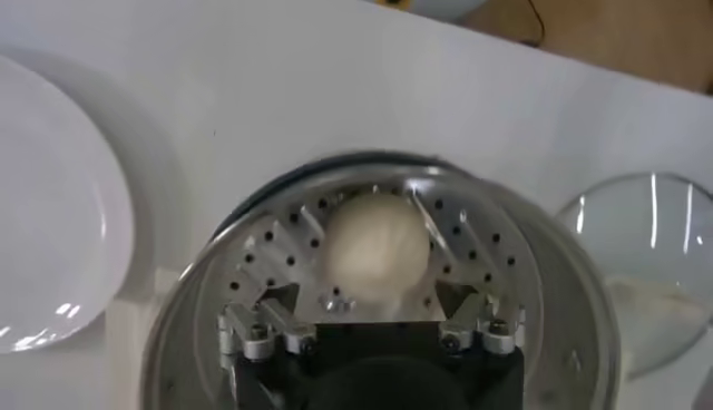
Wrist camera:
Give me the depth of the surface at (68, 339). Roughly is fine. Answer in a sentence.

The surface at (68, 339) sits 0.43 metres from the camera.

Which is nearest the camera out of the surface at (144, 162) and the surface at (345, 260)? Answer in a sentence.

Between the surface at (144, 162) and the surface at (345, 260), the one closer to the camera is the surface at (345, 260).

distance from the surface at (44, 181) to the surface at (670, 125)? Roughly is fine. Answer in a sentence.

The real-world distance between the surface at (44, 181) and the surface at (670, 125) is approximately 0.69 metres.

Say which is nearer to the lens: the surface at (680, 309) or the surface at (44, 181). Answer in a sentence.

In this photo, of the surface at (680, 309) and the surface at (44, 181), the one closer to the camera is the surface at (44, 181).

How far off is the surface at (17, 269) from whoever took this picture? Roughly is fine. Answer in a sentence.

The surface at (17, 269) lies at roughly 0.40 metres from the camera.

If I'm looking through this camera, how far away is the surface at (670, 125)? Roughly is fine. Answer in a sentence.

The depth of the surface at (670, 125) is 0.42 metres.

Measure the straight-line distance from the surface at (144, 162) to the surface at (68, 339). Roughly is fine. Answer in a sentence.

From the surface at (144, 162) to the surface at (68, 339) it is 0.24 metres.

